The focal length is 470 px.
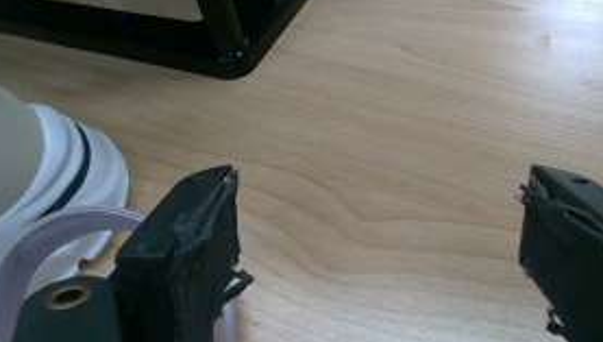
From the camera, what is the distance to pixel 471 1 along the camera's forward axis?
0.882ft

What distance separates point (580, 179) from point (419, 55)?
17.2 cm

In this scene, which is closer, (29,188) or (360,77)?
(29,188)

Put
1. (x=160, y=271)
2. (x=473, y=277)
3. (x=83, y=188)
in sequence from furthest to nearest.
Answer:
(x=83, y=188) > (x=473, y=277) > (x=160, y=271)

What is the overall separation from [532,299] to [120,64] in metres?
0.250

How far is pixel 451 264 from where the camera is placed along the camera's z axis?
170 mm

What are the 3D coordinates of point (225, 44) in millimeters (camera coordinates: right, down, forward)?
(-39, -66, 250)

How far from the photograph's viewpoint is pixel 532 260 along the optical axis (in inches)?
3.61

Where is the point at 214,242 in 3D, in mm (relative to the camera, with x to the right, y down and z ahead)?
(-15, 13, 85)

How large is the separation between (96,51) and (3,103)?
5.25 inches

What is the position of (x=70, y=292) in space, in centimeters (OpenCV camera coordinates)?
(-3.3, 1.7, 7.0)

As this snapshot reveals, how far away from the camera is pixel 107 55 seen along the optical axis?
294 mm

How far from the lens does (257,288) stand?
17.9 centimetres

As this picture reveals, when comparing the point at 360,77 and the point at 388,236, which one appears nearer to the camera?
the point at 388,236

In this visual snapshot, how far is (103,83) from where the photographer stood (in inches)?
10.91

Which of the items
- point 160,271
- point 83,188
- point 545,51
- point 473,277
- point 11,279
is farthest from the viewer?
point 545,51

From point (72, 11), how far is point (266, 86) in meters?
0.151

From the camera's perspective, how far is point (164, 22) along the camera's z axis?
0.284 meters

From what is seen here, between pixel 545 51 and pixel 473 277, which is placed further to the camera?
pixel 545 51

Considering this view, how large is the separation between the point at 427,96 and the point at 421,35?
49 millimetres

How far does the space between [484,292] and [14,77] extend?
289 millimetres

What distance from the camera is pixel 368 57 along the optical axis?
0.828 feet

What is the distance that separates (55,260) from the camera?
0.186 metres
